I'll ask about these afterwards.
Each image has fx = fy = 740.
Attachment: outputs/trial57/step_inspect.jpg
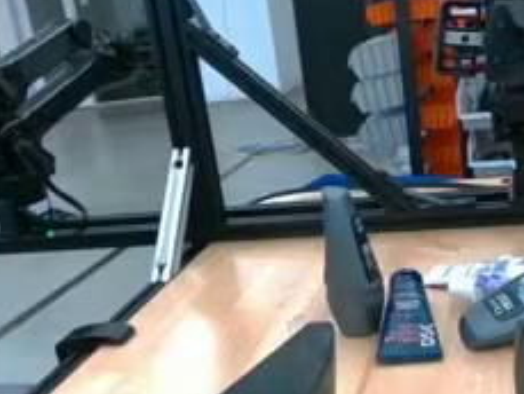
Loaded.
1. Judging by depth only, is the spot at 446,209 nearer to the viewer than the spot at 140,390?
no
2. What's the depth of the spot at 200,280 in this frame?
approximately 0.726 m
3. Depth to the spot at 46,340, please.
approximately 2.900 m
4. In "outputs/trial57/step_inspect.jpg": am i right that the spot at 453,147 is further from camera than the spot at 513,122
yes
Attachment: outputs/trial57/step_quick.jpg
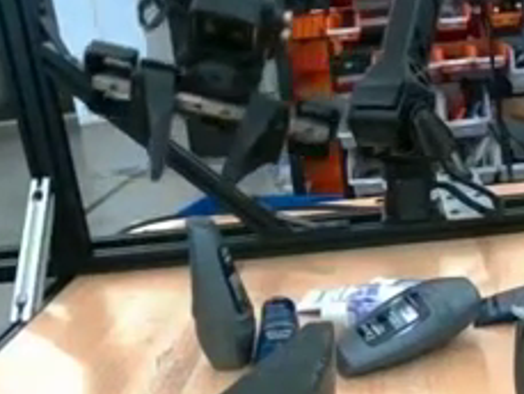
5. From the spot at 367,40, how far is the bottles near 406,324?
approximately 2.093 m
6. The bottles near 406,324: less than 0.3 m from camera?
no
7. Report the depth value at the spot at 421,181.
approximately 0.737 m
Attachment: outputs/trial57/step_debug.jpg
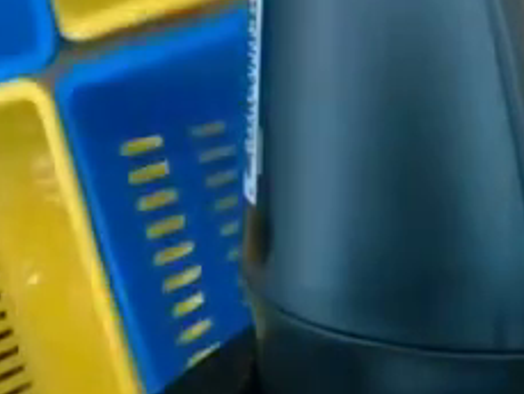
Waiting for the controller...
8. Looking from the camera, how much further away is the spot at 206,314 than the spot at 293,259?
approximately 0.108 m
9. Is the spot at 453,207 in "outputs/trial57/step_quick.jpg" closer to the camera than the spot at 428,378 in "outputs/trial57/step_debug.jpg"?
no
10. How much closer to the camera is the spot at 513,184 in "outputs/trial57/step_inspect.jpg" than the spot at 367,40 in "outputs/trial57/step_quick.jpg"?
1.766 m
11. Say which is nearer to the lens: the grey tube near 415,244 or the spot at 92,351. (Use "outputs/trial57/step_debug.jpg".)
the grey tube near 415,244
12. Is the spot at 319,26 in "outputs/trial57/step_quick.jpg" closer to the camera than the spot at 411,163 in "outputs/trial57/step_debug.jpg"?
no
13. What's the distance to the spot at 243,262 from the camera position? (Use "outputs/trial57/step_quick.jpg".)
approximately 0.769 m
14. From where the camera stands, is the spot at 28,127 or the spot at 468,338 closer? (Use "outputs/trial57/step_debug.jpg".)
the spot at 468,338
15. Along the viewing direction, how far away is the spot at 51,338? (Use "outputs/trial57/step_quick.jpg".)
approximately 0.656 m
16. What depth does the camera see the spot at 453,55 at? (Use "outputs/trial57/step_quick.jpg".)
approximately 2.447 m
